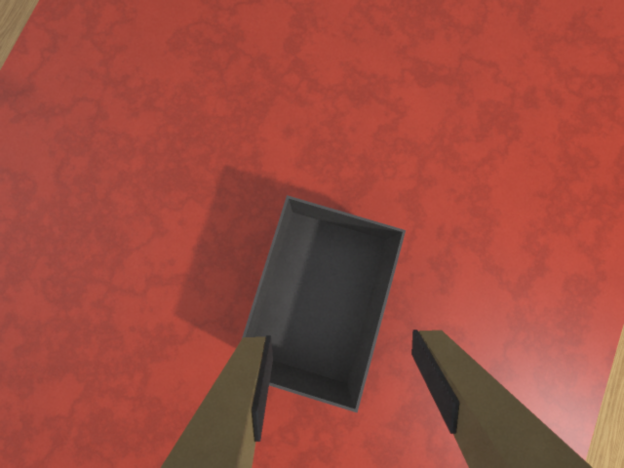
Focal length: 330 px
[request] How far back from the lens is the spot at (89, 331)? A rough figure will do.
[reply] About 46 cm
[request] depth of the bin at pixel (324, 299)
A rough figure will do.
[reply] About 46 cm
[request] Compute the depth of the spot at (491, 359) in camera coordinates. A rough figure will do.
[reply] About 46 cm
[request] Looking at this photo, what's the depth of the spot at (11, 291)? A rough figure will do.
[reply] About 46 cm
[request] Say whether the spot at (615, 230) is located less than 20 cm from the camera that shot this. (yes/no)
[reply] No
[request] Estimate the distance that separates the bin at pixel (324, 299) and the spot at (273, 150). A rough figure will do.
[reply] About 23 cm
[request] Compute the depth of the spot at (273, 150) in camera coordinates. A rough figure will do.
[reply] About 49 cm
